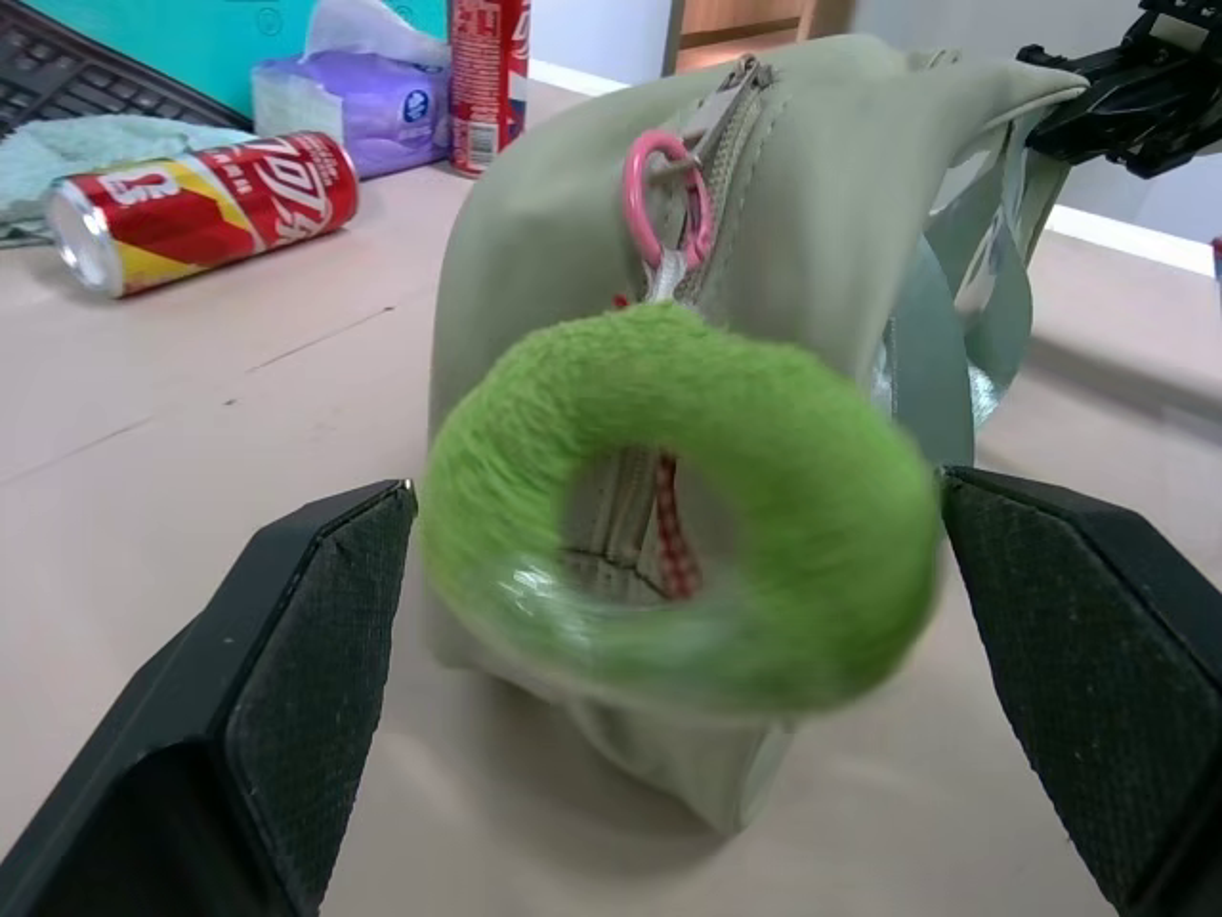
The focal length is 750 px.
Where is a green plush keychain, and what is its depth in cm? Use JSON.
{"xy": [821, 606], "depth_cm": 8.6}
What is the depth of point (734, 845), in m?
0.185
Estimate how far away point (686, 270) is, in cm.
12.4
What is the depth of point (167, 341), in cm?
33.2
